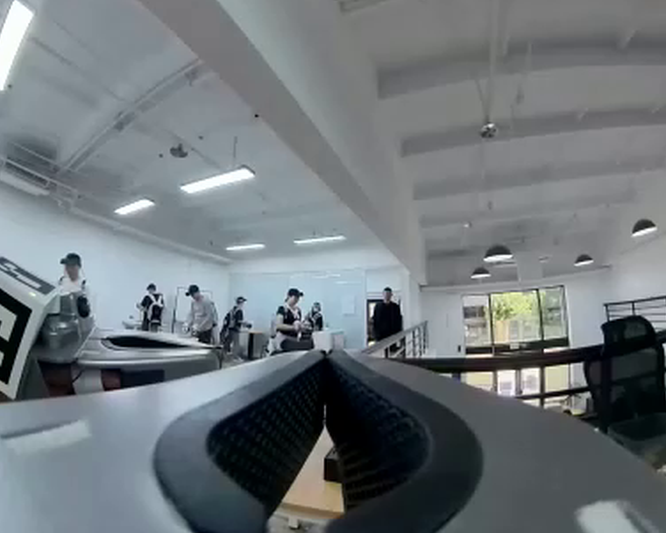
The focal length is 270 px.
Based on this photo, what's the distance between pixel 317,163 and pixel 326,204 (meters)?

4.500 m

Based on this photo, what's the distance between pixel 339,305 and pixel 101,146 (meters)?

5.763 m

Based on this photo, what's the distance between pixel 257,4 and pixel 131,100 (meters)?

2.782 m

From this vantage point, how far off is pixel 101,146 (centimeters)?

308.9 cm

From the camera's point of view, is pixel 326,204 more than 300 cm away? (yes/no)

Yes

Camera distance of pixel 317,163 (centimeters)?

156.3 cm

